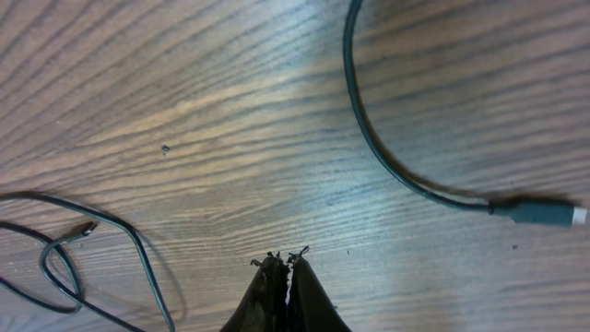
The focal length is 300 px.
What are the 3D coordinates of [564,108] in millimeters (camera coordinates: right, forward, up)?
(111, 121, 23)

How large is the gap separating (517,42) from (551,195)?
0.253 ft

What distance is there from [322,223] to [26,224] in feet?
0.841

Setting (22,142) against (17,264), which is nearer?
(22,142)

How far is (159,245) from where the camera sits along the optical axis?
0.751 feet

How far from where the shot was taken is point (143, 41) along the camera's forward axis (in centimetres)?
14.3

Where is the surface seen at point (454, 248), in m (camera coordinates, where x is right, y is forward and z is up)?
(0.093, 0.170, -0.048)

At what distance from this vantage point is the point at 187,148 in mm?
173

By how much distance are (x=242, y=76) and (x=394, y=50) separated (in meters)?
0.069

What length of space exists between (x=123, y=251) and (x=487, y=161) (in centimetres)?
26.2

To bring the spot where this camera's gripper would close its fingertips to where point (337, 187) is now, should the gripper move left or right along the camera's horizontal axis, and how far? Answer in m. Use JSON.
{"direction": "right", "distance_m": 0.025}

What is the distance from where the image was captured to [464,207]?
0.153 meters

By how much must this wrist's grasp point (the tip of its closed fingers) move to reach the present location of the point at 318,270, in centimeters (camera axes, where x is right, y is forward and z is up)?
(1.8, 11.0, -3.8)

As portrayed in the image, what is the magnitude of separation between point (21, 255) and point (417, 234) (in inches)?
13.93

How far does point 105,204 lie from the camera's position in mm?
216

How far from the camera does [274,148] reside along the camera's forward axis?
16.0 cm

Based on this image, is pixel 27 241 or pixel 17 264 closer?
pixel 27 241

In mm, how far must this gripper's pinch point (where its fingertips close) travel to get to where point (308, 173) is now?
76

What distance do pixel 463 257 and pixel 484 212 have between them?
0.035 m

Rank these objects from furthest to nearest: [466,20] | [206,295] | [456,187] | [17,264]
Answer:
[17,264]
[206,295]
[456,187]
[466,20]

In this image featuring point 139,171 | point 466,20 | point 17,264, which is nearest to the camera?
point 466,20

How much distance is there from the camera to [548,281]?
6.64 inches

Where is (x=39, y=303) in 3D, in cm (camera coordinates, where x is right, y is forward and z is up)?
(-28.2, 33.0, -15.5)

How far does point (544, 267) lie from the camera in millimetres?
164

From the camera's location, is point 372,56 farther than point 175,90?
No

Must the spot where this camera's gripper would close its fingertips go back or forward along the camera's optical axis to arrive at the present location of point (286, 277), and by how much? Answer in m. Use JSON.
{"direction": "back", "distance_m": 0.017}

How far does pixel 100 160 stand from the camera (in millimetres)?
193
